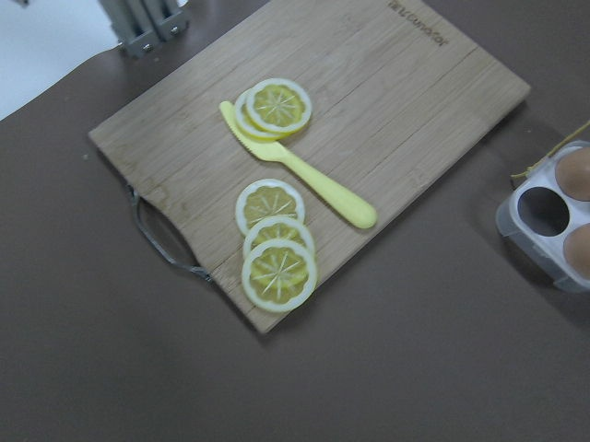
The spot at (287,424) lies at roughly 0.33 m from the camera.
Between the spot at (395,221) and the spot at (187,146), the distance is 0.19 m.
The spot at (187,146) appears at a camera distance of 0.38 m.
